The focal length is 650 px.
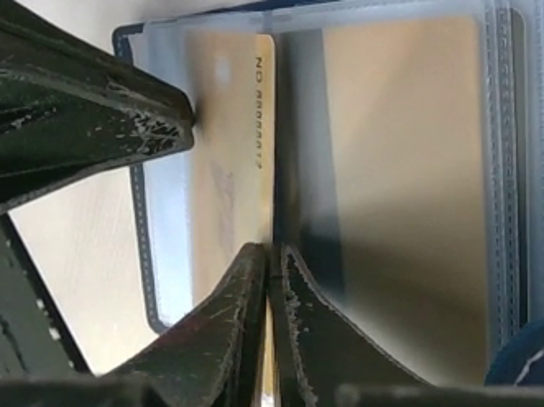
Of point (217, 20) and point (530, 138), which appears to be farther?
point (217, 20)

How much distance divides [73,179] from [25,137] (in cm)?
1.8

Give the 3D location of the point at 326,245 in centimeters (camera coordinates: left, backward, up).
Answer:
(-1.2, -14.3, -0.9)

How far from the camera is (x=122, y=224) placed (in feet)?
0.81

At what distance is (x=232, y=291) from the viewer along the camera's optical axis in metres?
0.11

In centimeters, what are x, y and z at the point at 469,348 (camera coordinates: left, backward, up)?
(-3.6, -11.9, -2.7)

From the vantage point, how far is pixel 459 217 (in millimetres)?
113

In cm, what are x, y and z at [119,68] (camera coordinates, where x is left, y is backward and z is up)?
(3.9, -16.5, 3.5)

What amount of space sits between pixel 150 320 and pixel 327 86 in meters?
0.13

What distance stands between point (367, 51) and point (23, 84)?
0.08 m

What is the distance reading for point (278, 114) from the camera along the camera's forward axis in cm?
14.5

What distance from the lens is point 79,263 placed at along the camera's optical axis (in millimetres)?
291

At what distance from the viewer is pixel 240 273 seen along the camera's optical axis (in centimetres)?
12.0

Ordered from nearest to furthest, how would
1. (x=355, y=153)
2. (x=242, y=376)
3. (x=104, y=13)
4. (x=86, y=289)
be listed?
(x=242, y=376) → (x=355, y=153) → (x=104, y=13) → (x=86, y=289)

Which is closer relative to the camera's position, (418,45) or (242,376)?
(242,376)

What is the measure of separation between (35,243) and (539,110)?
0.29 meters

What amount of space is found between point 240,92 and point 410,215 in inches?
2.05

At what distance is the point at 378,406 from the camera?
0.110 ft

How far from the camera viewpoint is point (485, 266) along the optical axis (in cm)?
11.2

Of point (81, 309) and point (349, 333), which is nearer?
point (349, 333)

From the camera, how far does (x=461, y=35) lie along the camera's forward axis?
105mm

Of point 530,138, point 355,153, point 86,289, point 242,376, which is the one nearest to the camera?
point 242,376

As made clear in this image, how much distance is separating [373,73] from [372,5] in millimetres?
13
